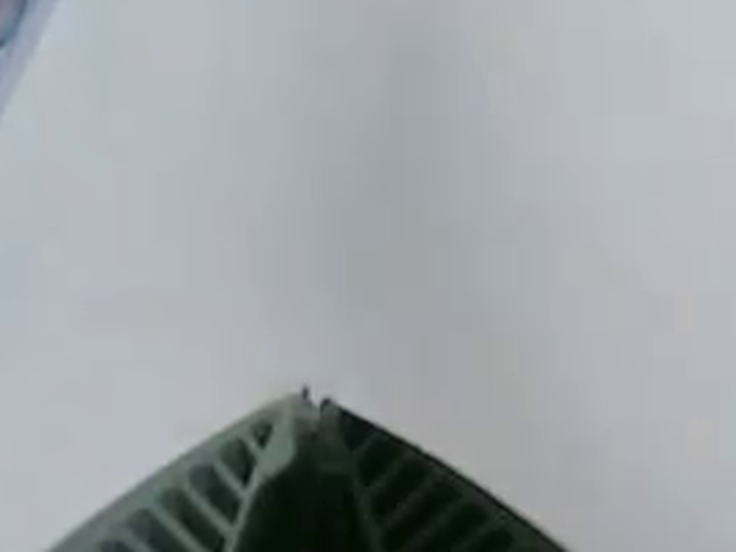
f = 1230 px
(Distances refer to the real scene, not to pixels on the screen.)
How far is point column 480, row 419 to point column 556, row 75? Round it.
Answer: 10 cm
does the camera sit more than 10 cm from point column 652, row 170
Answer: yes
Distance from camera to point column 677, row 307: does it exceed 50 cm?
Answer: no
